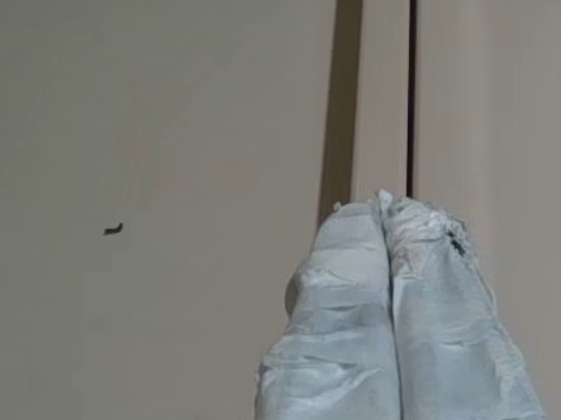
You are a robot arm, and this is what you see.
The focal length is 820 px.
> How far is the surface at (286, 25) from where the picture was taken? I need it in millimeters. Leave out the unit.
290
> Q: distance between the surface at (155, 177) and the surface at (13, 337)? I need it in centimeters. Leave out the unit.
6.7
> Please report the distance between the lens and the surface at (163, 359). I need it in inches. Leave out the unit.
9.1
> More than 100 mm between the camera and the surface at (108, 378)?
yes
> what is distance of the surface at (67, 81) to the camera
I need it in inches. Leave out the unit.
11.4
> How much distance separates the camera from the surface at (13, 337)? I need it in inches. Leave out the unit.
9.3
